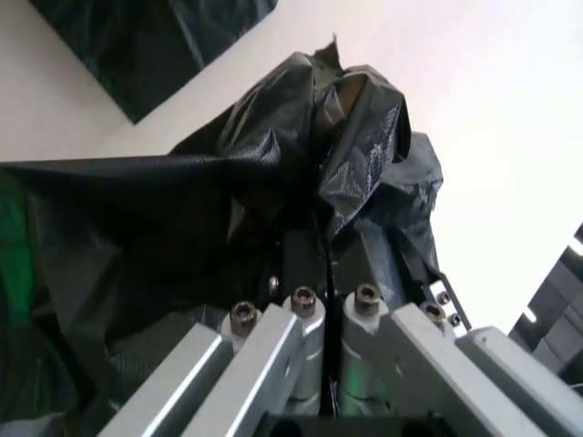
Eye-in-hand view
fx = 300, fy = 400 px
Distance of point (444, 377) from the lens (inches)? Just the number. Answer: 2.4
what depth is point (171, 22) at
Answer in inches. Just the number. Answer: 14.1
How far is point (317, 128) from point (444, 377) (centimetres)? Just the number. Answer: 9.5
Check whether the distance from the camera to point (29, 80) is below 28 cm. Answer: No.
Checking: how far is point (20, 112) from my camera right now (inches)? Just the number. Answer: 14.7
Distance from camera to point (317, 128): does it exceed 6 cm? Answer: Yes.
